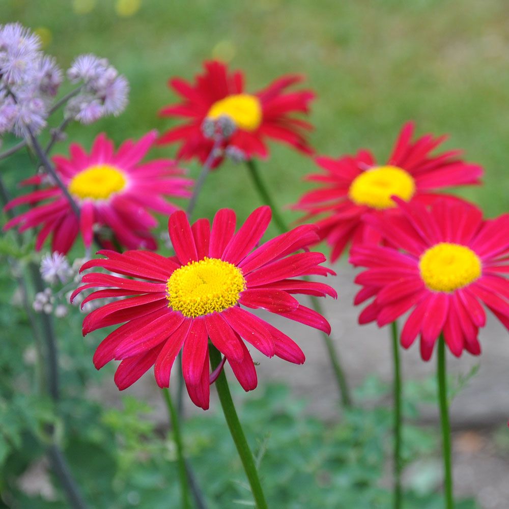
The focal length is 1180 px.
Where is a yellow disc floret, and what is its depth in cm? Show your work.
Location: (204, 287)
Edges: (167, 296), (243, 278)
Size in pixels = sqrt((243 - 167)^2 + (296 - 278)^2) = 78 px
Real size ≈ 2.1 cm
Distance = focal length * real size / size in pixels = 1180 * 2.1 / 78 = 31.8 cm
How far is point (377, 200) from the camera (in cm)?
40.8
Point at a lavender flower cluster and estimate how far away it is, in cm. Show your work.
Location: (96, 89)
Edges: (92, 54), (99, 118)
Size in pixels = sqrt((99 - 92)^2 + (118 - 54)^2) = 64 px
Real size ≈ 2.0 cm
Distance = focal length * real size / size in pixels = 1180 * 2.0 / 64 = 36.9 cm
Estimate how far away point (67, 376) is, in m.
0.496
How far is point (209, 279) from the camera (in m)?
0.317
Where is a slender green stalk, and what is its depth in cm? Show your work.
Location: (315, 302)
Edges: (252, 159), (349, 405)
Size in pixels = sqrt((349 - 252)^2 + (405 - 159)^2) = 264 px
Real size ≈ 10.7 cm
Distance = focal length * real size / size in pixels = 1180 * 10.7 / 264 = 47.8 cm
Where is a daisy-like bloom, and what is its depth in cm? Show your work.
Location: (205, 300)
Edges: (83, 332), (332, 271)
Size in pixels = sqrt((332 - 83)^2 + (332 - 271)^2) = 256 px
Real size ≈ 6.8 cm
Distance = focal length * real size / size in pixels = 1180 * 6.8 / 256 = 31.3 cm
